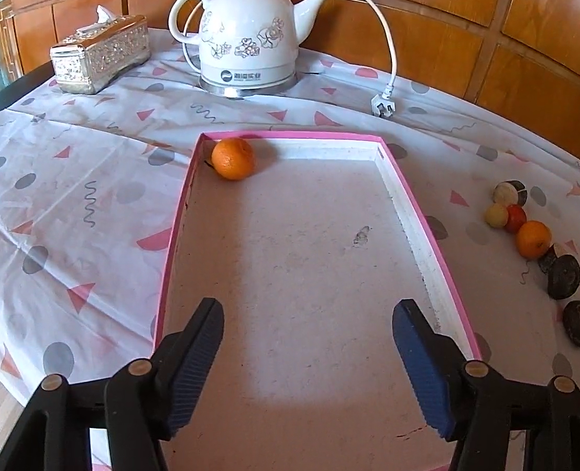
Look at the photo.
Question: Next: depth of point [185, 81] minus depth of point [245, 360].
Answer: 10.2 inches

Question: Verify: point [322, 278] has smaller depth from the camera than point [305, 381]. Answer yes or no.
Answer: no

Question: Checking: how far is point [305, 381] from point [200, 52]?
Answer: 16.9 inches

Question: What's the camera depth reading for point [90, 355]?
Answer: 6.9 inches

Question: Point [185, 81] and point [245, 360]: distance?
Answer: 16.9 inches

